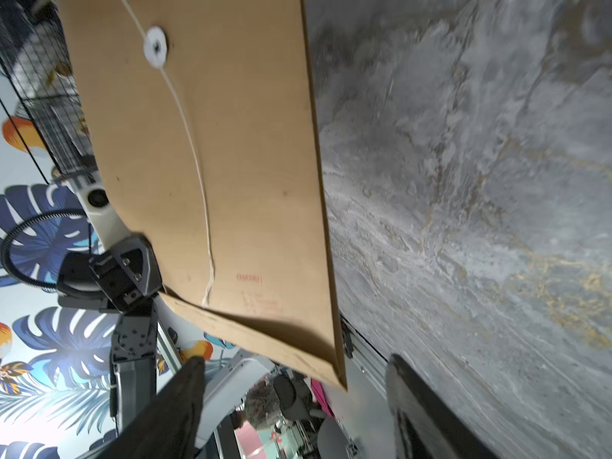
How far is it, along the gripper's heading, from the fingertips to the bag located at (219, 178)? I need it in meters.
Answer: Roughly 0.102 m ahead of the tips.
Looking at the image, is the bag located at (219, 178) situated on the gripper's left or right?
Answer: Easy: left.
